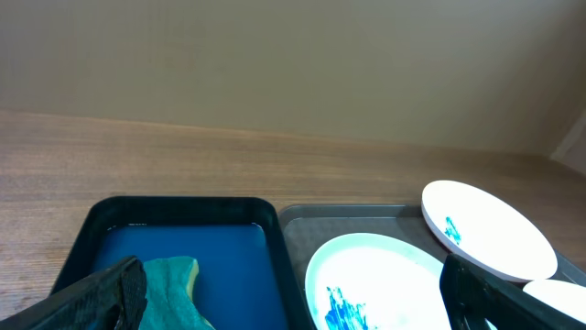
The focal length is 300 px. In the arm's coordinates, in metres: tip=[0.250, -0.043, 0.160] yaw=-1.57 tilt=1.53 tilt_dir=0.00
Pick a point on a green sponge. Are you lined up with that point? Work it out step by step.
Green sponge: at (171, 313)
Where the gripper would land if it went straight down: below the image
Error right in the image ~ -0.065 m
Error up in the image ~ 0.077 m
Image right, in the arm's axes = (cos(yaw), sin(yaw)) = (cos(-1.57), sin(-1.57)) = (0.001, -1.000)
Image up, in the arm's axes = (-sin(yaw), cos(yaw)) = (1.000, 0.001)
Move = error right * image right + error up * image up = -0.065 * (0.001, -1.000) + 0.077 * (1.000, 0.001) = (0.077, 0.065) m
New position = tip + move = (0.250, -0.043) + (0.077, 0.065) = (0.327, 0.022) m
Distance to move = sqrt(0.077**2 + 0.065**2) = 0.101 m
Lined up (within 0.02 m)? 0.101 >= 0.02, so no
